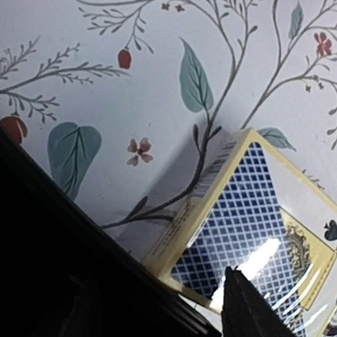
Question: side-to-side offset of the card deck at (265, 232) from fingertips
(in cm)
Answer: 3.8 to the right

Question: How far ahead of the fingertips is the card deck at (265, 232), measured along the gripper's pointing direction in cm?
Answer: 1.8

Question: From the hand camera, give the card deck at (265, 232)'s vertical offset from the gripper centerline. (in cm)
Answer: 0.5 up

